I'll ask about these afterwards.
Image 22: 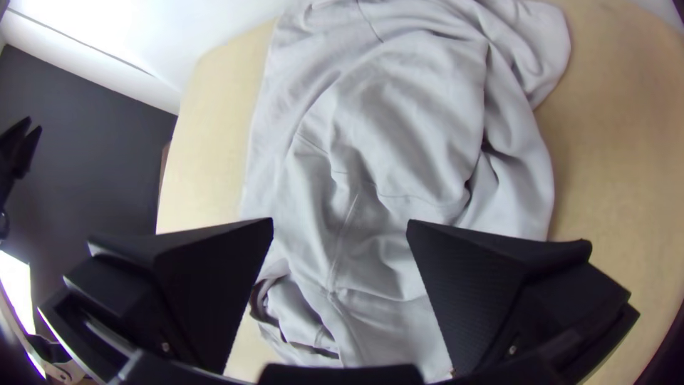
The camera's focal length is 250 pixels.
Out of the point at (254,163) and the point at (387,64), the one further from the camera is the point at (254,163).
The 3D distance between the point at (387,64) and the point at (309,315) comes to 27.8 centimetres.
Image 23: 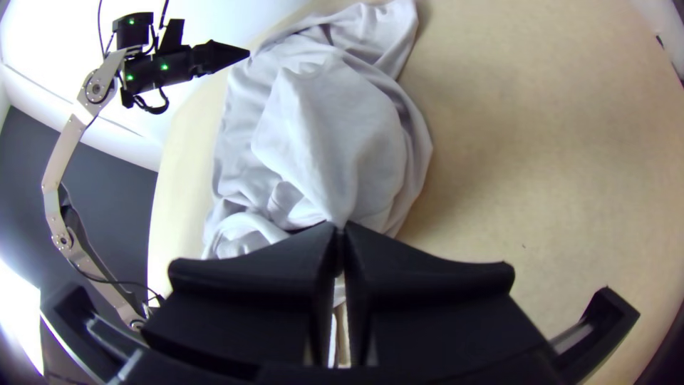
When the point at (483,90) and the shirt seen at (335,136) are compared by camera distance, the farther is the point at (483,90).
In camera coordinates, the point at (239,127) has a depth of 34.9 centimetres.
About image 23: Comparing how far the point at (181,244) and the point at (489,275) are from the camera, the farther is the point at (181,244).
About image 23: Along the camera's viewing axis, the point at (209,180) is 40.6 centimetres out.
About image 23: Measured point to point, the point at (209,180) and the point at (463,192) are 40.9 centimetres apart.
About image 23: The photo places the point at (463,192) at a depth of 17.5 centimetres.
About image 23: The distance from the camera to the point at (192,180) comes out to 46.2 centimetres.
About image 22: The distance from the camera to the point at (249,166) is 33.0 centimetres.
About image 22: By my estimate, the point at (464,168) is 19.1 centimetres from the camera.
